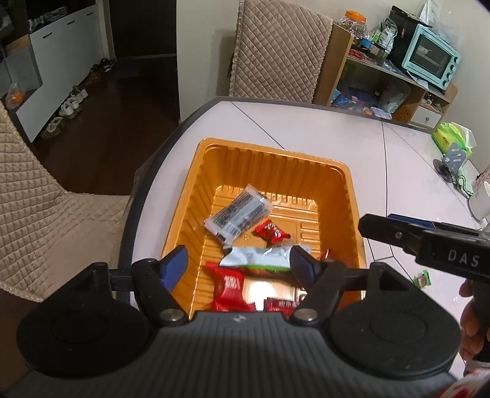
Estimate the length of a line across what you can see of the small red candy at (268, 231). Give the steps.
Actual size: about 3.9 cm
Edges: (258, 224), (282, 242)
Size in the image = sqrt((282 - 258)^2 + (242 - 224)^2) = 30 px
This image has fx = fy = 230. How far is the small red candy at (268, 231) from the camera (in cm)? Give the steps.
Depth = focal length * actual size / size in the image = 230 * 3.9 / 30 = 29.9 cm
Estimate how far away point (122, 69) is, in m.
2.120
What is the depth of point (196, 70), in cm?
119.8
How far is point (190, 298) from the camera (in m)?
0.239
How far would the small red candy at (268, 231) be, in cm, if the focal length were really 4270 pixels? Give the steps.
Depth = focal length * actual size / size in the image = 4270 * 3.9 / 30 = 555.1 cm
